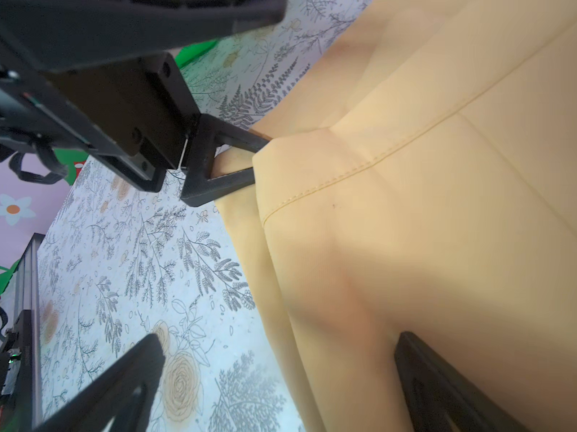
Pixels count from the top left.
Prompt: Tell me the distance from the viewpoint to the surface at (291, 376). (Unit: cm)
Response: 12.7 centimetres, roughly.

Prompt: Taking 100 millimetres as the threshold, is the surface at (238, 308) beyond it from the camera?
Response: yes

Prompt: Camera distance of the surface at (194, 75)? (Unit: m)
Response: 0.306 metres from the camera.

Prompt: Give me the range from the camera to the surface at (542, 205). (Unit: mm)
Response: The surface at (542, 205) sits about 88 millimetres away.

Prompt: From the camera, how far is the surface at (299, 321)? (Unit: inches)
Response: Around 4.2 inches.

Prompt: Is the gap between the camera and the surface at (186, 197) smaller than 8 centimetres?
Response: no

